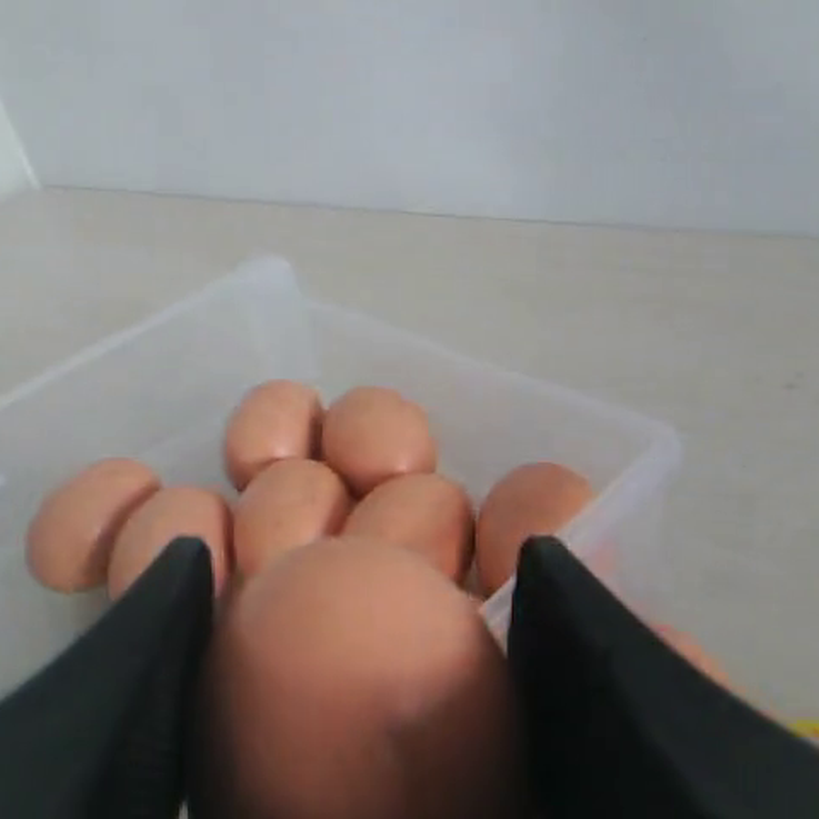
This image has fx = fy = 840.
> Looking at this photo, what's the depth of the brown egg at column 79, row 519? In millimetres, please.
Its depth is about 318 millimetres.
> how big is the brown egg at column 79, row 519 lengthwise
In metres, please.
About 0.055 metres.
